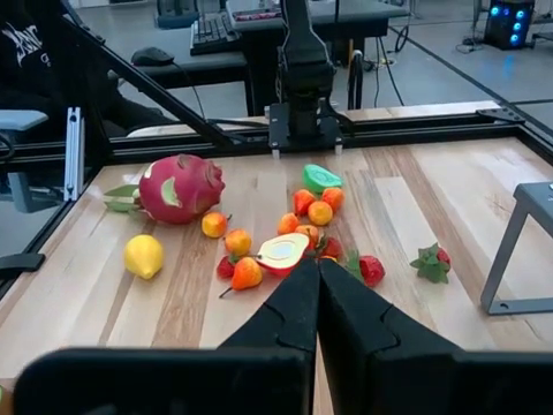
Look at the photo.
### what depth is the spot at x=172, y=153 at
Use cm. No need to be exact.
66 cm.

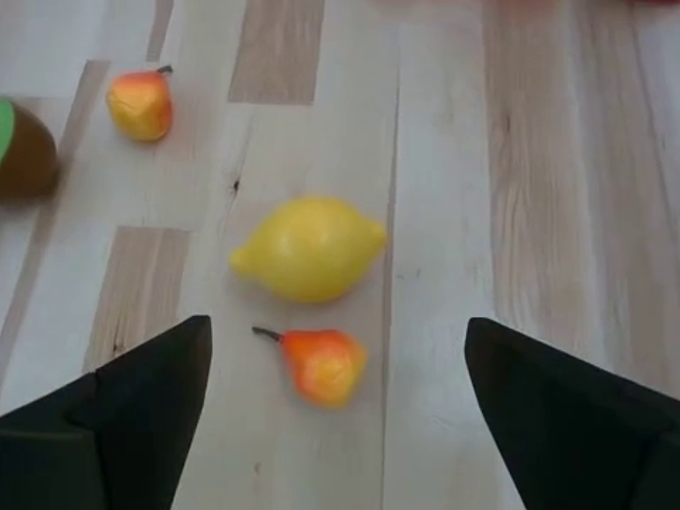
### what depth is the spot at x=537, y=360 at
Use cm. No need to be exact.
8 cm.

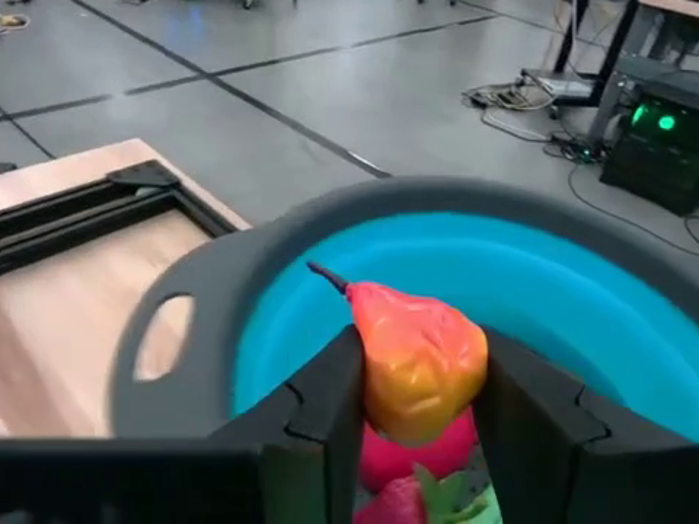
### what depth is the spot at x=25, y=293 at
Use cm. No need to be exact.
45 cm.

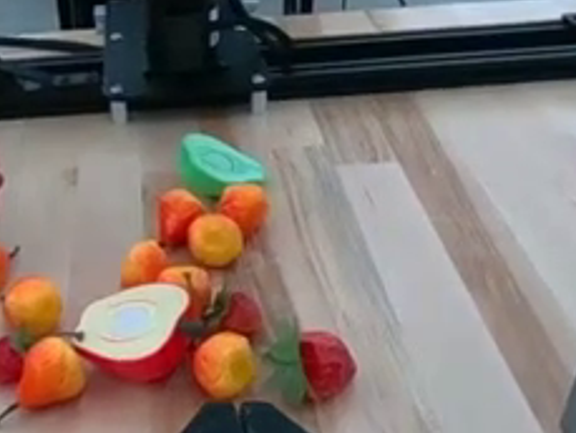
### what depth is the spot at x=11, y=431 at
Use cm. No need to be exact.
36 cm.

